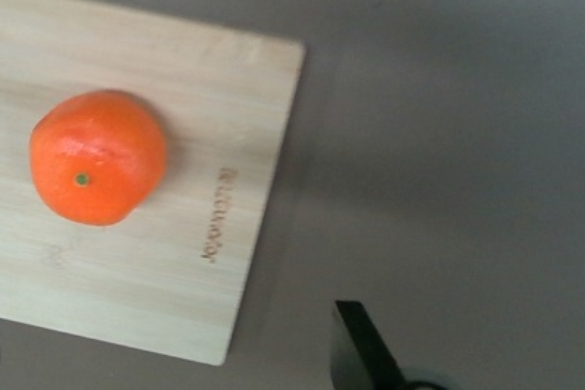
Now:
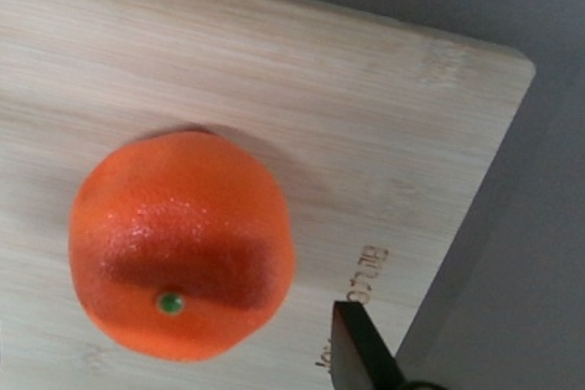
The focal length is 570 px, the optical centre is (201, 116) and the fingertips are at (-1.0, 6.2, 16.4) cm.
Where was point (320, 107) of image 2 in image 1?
[180, 77]
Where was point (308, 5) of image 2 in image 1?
[167, 17]
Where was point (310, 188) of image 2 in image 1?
[181, 129]
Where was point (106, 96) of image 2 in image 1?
[55, 74]
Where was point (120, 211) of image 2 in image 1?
[55, 129]
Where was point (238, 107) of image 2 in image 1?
[132, 78]
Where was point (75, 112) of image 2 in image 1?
[37, 84]
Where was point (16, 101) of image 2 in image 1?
[3, 79]
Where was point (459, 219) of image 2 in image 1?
[276, 148]
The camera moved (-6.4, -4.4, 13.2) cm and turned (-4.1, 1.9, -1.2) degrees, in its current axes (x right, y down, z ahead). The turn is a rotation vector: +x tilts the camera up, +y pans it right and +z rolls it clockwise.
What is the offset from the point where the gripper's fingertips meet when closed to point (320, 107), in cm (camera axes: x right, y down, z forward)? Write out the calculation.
Match in image 1: (180, 77)
Lens distortion: small
Without the rotation = (180, 77) rotated by (4.1, -1.9, 1.2) degrees = (162, 35)
Shift in x = 162 - 320 = -158 px
Pixels from centre = 162 - 201 = -39 px
Depth = (focal length * move right - pixels from centre * move ahead) / shift = (570 * (-6.4) - (-39) * 13.2) / (-158) = (-3648 - (-514.8)) / (-158) = -3133.2 / (-158) = 19.8 cm
Right of the camera = (x - centre x) * depth / focal length = (320 - 201) * 19.8 / 570 = 4.1 cm
Down from the camera = (y - centre y) * depth / focal length = (107 - 116) * 19.8 / 570 = -0.3 cm
Offset = (right, down, depth) - fingertips = (4.1, -0.3, 19.8) - (-1.0, 6.2, 16.4) = (5.1, -6.5, 3.4) cm
Is that point where the fingertips would close? no
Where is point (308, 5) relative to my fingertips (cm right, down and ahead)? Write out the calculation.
Match in image 1: (167, 17)
Lens distortion: small
Without the rotation = (167, 17) rotated by (4.1, -1.9, 1.2) degrees = (150, -27)
Shift in x = 150 - 308 = -158 px
Pixels from centre = 150 - 201 = -51 px
Depth = (focal length * move right - pixels from centre * move ahead) / shift = (570 * (-6.4) - (-51) * 13.2) / (-158) = (-3648 - (-673.2)) / (-158) = -2974.8 / (-158) = 18.8 cm
Right of the camera = (x - centre x) * depth / focal length = (308 - 201) * 18.8 / 570 = 3.5 cm
Down from the camera = (y - centre y) * depth / focal length = (5 - 116) * 18.8 / 570 = -3.7 cm
Offset = (right, down, depth) - fingertips = (3.5, -3.7, 18.8) - (-1.0, 6.2, 16.4) = (4.5, -9.9, 2.4) cm
Is that point where the fingertips would close? no
